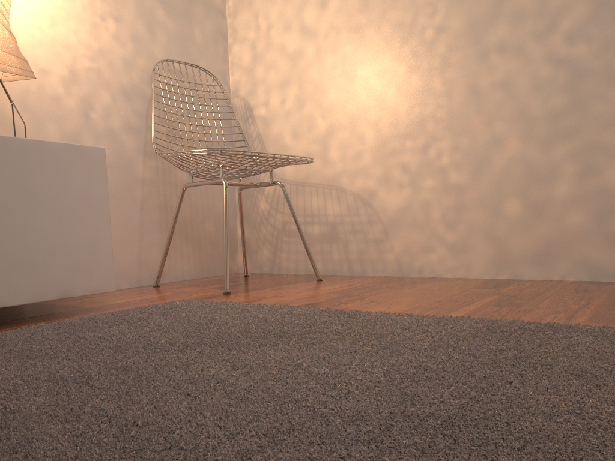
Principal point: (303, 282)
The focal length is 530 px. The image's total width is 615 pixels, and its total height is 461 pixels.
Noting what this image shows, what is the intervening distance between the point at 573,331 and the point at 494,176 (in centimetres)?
112

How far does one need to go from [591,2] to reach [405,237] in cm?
95

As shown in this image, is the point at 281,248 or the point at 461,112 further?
the point at 281,248

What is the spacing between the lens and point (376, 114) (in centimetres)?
208

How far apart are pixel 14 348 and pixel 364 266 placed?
1.50 m

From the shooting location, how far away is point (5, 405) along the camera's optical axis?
591 mm

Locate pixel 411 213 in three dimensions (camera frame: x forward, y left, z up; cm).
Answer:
(205, -42, 26)

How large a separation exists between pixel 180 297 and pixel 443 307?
0.83m

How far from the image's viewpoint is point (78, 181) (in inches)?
53.6

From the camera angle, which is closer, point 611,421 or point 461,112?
point 611,421

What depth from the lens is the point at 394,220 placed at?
2.09 m

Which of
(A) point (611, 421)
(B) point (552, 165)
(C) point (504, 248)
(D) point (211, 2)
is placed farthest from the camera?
(D) point (211, 2)

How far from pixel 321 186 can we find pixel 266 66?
609 mm

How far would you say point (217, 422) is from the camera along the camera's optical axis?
1.70ft

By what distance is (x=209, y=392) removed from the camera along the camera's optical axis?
61cm

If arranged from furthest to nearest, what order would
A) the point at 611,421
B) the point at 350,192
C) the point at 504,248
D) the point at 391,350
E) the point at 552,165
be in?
the point at 350,192 → the point at 504,248 → the point at 552,165 → the point at 391,350 → the point at 611,421

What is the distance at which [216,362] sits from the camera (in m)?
0.75

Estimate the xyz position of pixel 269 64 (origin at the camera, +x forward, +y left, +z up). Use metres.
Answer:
(2.35, 0.15, 0.96)

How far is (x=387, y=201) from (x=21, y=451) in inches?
70.6

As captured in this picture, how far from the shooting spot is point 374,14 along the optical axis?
2.05 meters

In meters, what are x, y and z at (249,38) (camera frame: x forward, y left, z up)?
(2.39, 0.24, 1.10)

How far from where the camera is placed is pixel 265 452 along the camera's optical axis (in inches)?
17.4

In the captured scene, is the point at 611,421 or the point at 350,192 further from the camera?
the point at 350,192
